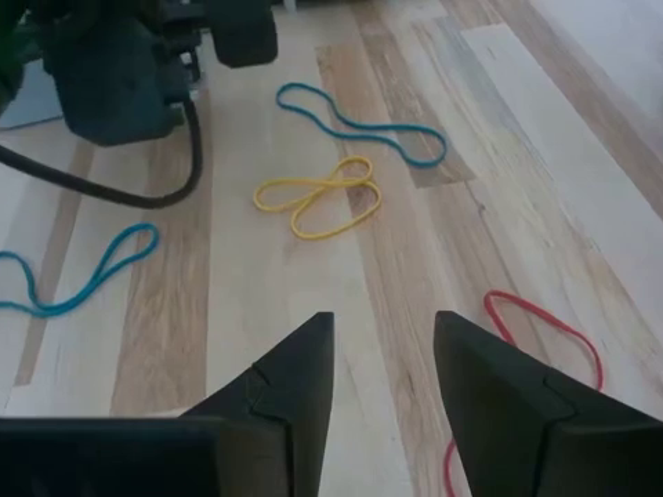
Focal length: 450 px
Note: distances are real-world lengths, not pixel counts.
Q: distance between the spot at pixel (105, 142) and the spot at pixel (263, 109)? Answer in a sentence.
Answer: The distance from the spot at pixel (105, 142) to the spot at pixel (263, 109) is 0.144 m.
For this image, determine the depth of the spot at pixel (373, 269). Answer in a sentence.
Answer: By my estimate, the spot at pixel (373, 269) is 0.250 m from the camera.
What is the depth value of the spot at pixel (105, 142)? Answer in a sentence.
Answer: By my estimate, the spot at pixel (105, 142) is 0.233 m from the camera.
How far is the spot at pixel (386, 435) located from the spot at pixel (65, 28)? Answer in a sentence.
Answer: The direct distance between the spot at pixel (386, 435) and the spot at pixel (65, 28) works out to 0.239 m.
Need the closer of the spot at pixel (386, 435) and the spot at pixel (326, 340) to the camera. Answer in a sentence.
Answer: Comparing how far the spot at pixel (386, 435) and the spot at pixel (326, 340) are from the camera, the nearer is the spot at pixel (326, 340).
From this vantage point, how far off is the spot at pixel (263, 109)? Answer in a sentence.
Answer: In camera coordinates, the spot at pixel (263, 109) has a depth of 0.350 m.
